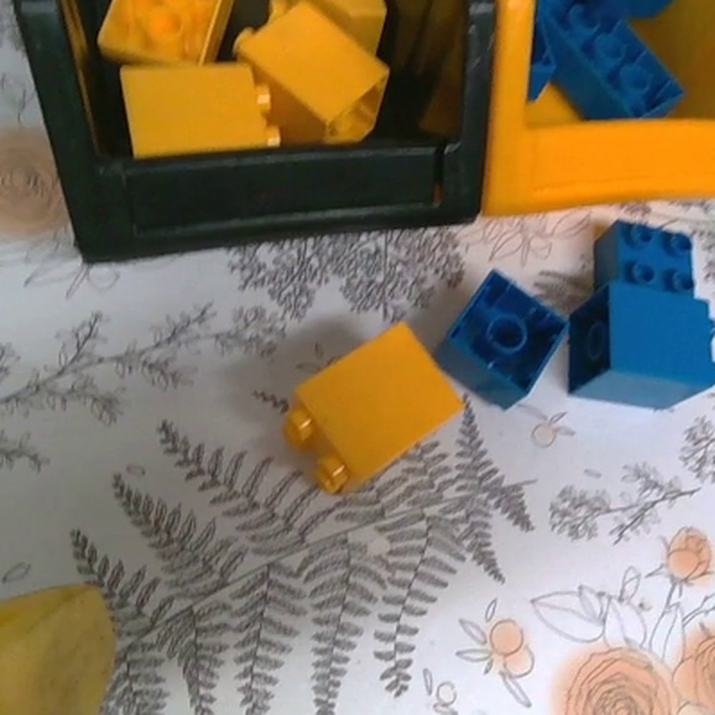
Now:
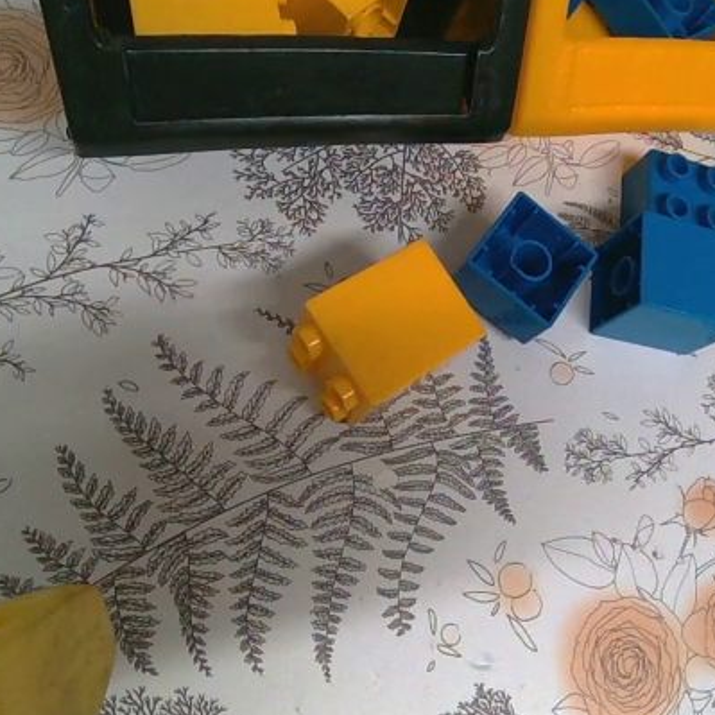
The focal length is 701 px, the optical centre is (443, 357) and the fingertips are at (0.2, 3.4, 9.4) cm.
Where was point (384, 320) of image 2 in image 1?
[369, 400]
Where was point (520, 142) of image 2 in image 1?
[494, 220]
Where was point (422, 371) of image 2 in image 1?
[408, 444]
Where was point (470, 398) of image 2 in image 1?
[456, 464]
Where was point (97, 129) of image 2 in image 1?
[102, 242]
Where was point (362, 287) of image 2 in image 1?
[347, 371]
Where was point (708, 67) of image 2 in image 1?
[664, 143]
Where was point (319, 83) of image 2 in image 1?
[302, 185]
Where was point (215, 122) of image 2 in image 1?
[209, 227]
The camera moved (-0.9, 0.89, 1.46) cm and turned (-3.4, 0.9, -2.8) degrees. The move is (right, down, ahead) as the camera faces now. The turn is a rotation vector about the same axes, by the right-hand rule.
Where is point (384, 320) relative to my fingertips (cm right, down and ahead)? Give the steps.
Same point in image 1: (369, 400)
Lens distortion: small
With the camera's turn undone = (369, 400) rotated by (3.4, -0.9, 2.8) degrees = (357, 354)
Disparity in y = 354 - 320 = 34 px
Pixels from centre = 354 - 357 = -3 px
Depth = (focal length · move down - pixels from centre · move ahead) / disparity = (701 · 0.89 - (-3) · 1.46) / 34 = (623.89 - (-4.38)) / 34 = 628.27 / 34 = 18.5 cm
Right of the camera = (x - centre x) · depth / focal length = (384 - 443) · 18.5 / 701 = -1.6 cm
Down from the camera = (y - centre y) · depth / focal length = (320 - 357) · 18.5 / 701 = -1.0 cm
Offset = (right, down, depth) - fingertips = (-1.6, -1.0, 18.5) - (0.2, 3.4, 9.4) = (-1.8, -4.4, 9.1) cm
If I closed now, would that point be between the fingertips? no
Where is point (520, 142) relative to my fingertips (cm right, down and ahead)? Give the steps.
Same point in image 1: (494, 220)
Lens distortion: small
With the camera's turn undone = (494, 220) rotated by (3.4, -0.9, 2.8) degrees = (491, 179)
Disparity in y = 179 - 142 = 37 px
Pixels from centre = 179 - 357 = -178 px
Depth = (focal length · move down - pixels from centre · move ahead) / disparity = (701 · 0.89 - (-178) · 1.46) / 37 = (623.89 - (-259.88)) / 37 = 883.77 / 37 = 23.9 cm
Right of the camera = (x - centre x) · depth / focal length = (520 - 443) · 23.9 / 701 = 2.6 cm
Down from the camera = (y - centre y) · depth / focal length = (142 - 357) · 23.9 / 701 = -7.3 cm
Offset = (right, down, depth) - fingertips = (2.6, -7.3, 23.9) - (0.2, 3.4, 9.4) = (2.4, -10.7, 14.5) cm
If I closed now, would that point be between the fingertips? no
